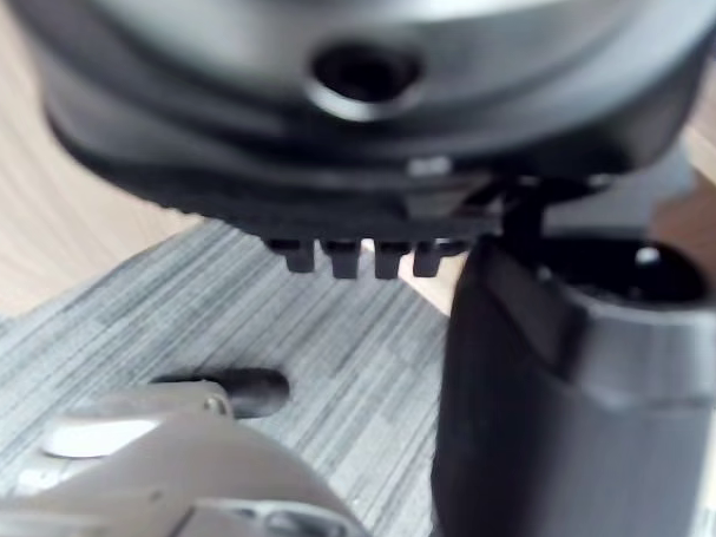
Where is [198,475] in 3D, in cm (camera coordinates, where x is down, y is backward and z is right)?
(9.4, -15.6, -7.2)

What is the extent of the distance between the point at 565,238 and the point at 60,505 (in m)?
0.166

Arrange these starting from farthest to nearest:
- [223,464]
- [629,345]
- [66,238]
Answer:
[66,238] > [223,464] > [629,345]

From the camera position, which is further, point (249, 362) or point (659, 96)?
point (249, 362)

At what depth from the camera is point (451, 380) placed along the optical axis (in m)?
0.061

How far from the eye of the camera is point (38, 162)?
320mm

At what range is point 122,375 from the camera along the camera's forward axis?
49.8 cm

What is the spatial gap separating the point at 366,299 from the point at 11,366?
51.0 cm

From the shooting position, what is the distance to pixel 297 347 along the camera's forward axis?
0.569 metres

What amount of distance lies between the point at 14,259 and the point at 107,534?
41.6 cm

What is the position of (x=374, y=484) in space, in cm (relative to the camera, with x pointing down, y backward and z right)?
(33.6, -52.1, 2.6)

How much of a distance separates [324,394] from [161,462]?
16.25 inches

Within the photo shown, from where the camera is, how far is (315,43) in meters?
0.044

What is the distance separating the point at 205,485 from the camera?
14.6 centimetres

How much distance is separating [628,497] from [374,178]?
0.173 ft

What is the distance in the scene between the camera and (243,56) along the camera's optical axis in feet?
0.149

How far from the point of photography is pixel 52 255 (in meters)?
0.416

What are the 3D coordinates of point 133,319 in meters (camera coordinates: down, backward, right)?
(0.078, -0.530, -0.332)

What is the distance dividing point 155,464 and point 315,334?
0.432 meters

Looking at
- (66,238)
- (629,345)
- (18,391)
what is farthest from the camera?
(18,391)

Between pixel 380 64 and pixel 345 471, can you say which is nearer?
pixel 380 64

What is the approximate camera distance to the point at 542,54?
0.143ft

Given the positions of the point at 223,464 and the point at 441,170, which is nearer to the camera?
the point at 441,170
